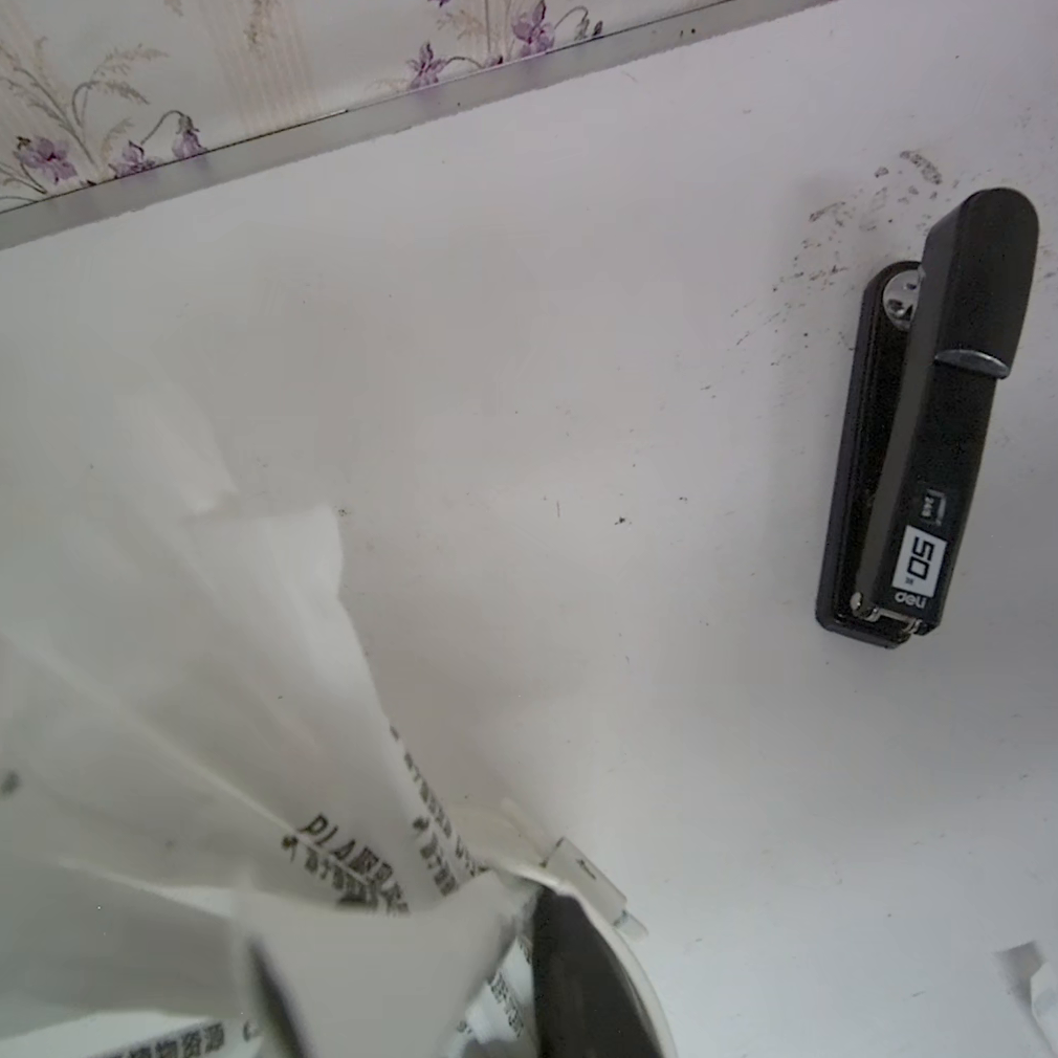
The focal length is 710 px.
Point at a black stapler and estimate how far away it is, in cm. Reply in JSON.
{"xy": [923, 423], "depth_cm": 23.8}
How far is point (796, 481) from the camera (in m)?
0.282
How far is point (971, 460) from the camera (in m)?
0.236
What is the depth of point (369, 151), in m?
0.324
